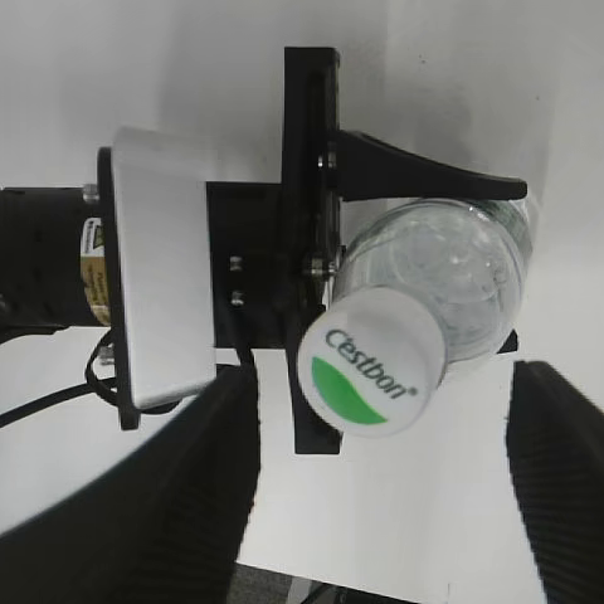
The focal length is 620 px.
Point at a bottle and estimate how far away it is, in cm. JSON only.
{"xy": [430, 279], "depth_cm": 17.1}
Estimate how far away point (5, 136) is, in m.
0.363
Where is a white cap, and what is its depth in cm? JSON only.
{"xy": [371, 357], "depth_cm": 12.6}
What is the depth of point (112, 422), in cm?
39.7
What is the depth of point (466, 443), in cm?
33.1
